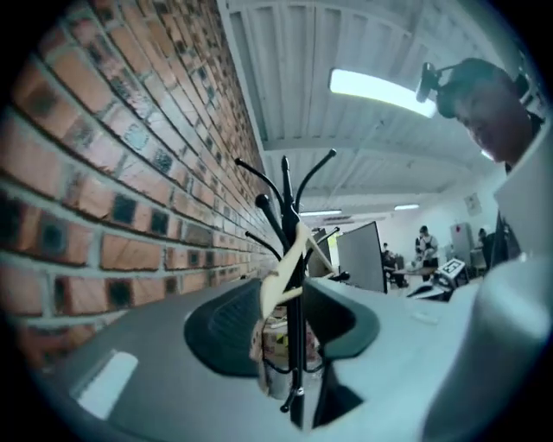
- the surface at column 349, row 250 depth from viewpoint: 1.94m.
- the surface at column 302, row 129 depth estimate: 1.47m.
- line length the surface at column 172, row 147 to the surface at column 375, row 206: 5.01m.
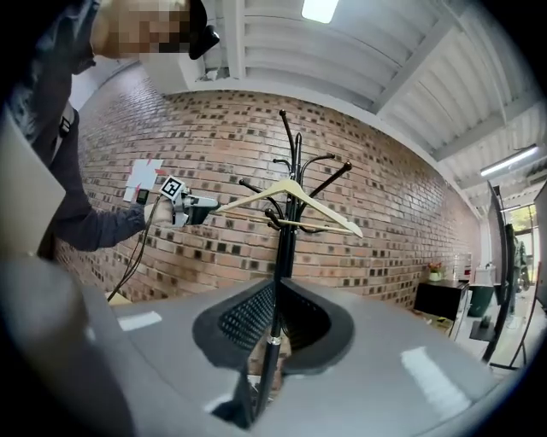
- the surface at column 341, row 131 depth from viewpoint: 0.82m.
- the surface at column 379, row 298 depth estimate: 0.62m.
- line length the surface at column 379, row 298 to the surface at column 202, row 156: 1.41m.
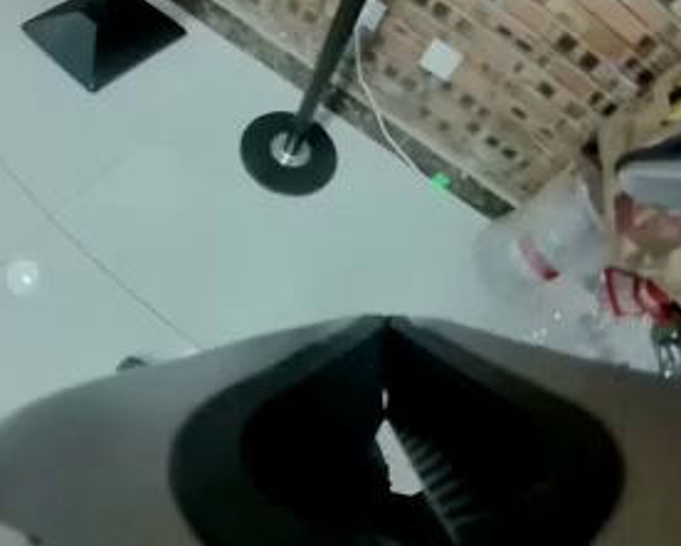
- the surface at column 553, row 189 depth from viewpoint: 0.78m.
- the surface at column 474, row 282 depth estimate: 1.07m.
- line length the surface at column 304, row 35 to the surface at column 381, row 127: 0.35m.
